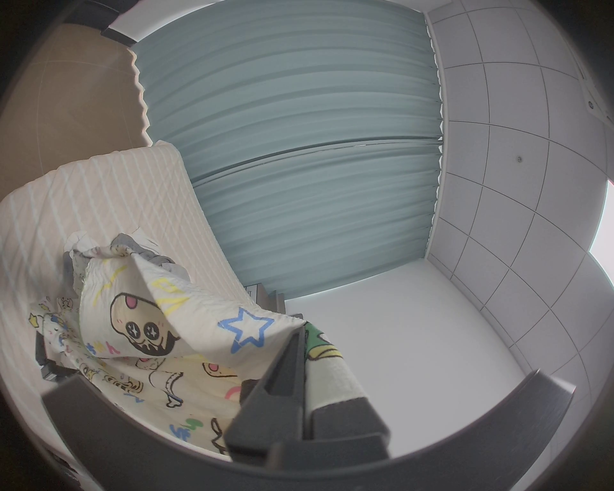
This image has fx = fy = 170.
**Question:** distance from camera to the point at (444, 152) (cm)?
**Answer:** 140 centimeters.

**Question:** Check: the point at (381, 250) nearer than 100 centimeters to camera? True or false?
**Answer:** false

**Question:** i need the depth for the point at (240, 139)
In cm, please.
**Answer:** The point at (240, 139) sits about 111 centimeters away.

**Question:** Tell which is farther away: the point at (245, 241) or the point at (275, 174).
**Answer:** It's the point at (245, 241).

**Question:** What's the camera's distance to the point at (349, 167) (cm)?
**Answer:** Roughly 139 centimeters.

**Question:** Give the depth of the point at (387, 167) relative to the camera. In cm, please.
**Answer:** Its depth is about 144 centimeters.

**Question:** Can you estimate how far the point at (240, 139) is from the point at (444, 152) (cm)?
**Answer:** About 214 centimeters apart.

